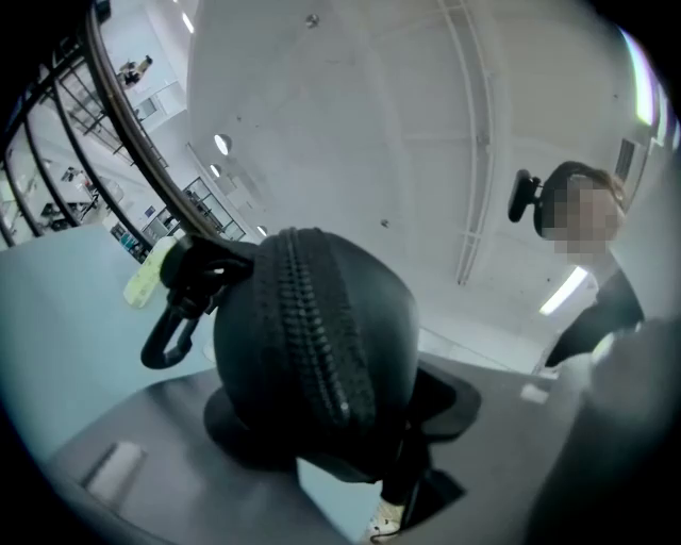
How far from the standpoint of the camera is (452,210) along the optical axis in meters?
2.341

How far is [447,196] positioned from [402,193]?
82.9 centimetres

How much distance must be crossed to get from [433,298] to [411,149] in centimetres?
296.8

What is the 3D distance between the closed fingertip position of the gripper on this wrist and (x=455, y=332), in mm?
3590

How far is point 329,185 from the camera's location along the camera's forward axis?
3.705 metres

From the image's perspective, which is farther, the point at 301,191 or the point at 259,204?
the point at 259,204

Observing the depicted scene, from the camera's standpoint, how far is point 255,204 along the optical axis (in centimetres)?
579.3

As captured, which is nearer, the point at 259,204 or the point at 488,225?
the point at 488,225

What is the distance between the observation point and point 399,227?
11.301 feet

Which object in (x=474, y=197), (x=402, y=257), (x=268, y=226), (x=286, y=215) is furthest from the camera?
(x=268, y=226)

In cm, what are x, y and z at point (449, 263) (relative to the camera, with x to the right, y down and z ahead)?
(232.1, -18.2, 321.4)

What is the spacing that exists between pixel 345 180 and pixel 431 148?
1.974m

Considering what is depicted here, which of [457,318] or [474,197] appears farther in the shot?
[457,318]

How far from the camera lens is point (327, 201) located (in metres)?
4.205

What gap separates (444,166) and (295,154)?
11.317ft

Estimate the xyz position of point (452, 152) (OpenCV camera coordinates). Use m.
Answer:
(1.491, -1.660, 1.674)

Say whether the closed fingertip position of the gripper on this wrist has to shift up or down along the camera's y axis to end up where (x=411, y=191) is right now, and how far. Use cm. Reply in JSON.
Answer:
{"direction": "up", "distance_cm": 151.8}

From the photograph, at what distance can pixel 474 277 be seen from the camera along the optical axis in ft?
9.107

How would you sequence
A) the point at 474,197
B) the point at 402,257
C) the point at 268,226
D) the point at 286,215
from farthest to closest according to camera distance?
the point at 268,226
the point at 286,215
the point at 402,257
the point at 474,197

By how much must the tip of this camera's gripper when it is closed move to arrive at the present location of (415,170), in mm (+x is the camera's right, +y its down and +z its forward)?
(1145, -1723, 2159)

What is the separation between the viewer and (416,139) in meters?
1.861

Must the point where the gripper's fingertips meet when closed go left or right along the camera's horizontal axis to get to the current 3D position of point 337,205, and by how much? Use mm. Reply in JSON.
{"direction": "left", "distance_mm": 219}

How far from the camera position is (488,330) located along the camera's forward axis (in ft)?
7.876

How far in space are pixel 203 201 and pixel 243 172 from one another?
6.375 ft

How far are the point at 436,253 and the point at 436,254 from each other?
0.035 metres

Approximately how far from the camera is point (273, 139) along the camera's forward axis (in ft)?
10.877

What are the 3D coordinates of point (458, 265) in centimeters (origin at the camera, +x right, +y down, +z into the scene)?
(232.0, -12.4, 291.3)
